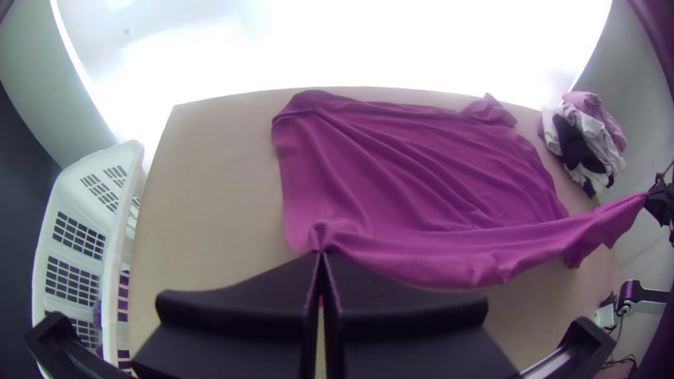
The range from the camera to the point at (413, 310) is 4 cm.
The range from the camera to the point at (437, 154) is 39 cm.
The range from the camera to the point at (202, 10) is 37 cm.
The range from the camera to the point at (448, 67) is 58 cm.
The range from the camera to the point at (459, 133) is 43 cm.
